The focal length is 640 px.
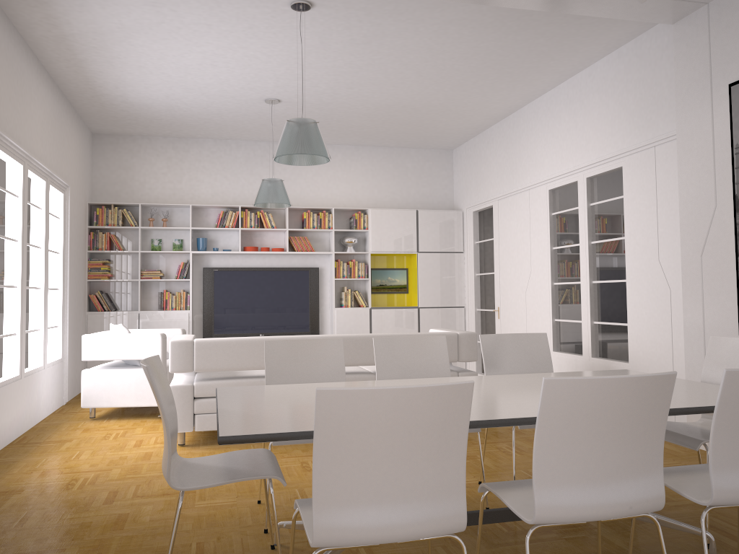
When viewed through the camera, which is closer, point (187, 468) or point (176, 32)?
point (187, 468)

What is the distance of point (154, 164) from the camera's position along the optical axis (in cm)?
914

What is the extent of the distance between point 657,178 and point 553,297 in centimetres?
210

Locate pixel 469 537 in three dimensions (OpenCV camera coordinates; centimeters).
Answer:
(49, 134, 312)

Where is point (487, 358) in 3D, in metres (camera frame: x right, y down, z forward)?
(0.75, 0.60, 4.04)

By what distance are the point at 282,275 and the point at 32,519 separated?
602 centimetres

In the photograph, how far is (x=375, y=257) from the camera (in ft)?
32.0

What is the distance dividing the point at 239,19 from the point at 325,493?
14.8 ft

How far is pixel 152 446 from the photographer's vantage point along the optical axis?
513 centimetres

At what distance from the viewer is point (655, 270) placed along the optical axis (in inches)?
219

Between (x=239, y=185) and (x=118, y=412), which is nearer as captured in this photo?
(x=118, y=412)

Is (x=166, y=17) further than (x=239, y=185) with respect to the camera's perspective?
No

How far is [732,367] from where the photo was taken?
3417 mm

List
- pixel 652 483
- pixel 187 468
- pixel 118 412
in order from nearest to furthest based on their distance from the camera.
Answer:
1. pixel 652 483
2. pixel 187 468
3. pixel 118 412

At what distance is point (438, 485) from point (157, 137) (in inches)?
327

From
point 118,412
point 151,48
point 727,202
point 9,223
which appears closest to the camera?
point 727,202

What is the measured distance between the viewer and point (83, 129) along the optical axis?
829 cm

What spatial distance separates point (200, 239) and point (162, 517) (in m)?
5.87

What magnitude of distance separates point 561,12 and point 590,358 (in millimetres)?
3406

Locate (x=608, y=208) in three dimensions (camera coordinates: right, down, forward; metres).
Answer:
(2.35, -0.54, 6.29)

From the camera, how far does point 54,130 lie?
22.2 feet

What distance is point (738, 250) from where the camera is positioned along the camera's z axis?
14.6 feet

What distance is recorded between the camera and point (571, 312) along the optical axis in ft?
22.7
